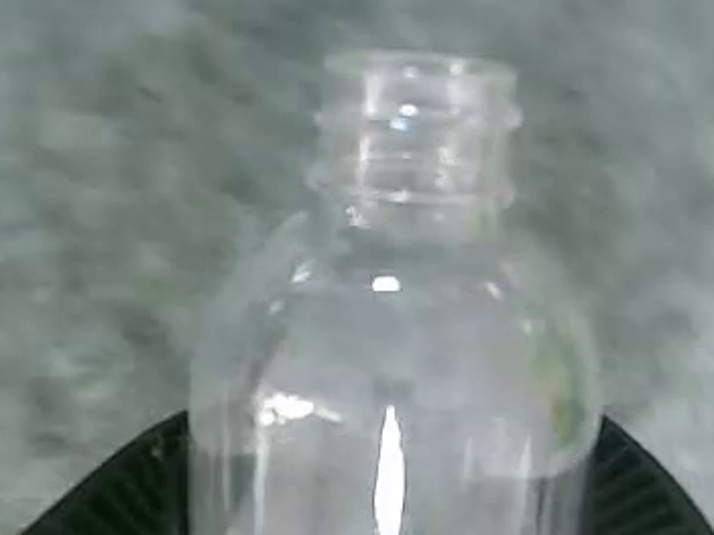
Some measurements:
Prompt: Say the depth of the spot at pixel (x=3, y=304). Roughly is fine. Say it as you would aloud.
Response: Eleven centimetres.

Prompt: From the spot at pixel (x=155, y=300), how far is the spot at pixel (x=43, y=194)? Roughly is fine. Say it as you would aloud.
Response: Two centimetres.

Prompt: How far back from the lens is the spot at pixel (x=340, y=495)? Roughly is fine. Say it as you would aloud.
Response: Eleven centimetres.

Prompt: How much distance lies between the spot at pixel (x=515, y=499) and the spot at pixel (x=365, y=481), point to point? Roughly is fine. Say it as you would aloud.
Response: Two centimetres.

